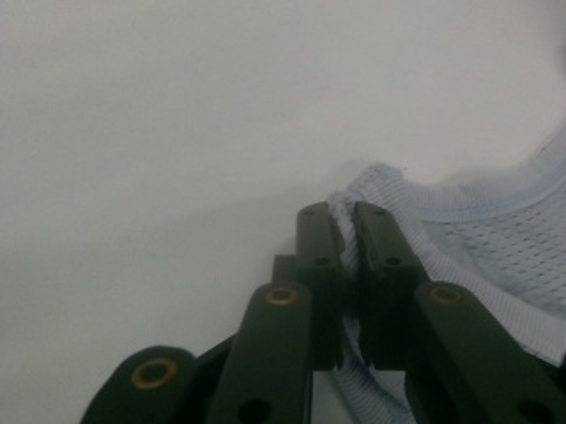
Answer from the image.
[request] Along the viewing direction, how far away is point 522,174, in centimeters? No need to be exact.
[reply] 13
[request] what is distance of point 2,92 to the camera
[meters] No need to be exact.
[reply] 0.12
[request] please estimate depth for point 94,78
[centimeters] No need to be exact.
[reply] 13
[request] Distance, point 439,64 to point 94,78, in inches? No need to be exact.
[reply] 5
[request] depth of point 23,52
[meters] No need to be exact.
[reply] 0.13
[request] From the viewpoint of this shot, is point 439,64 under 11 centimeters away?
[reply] No.
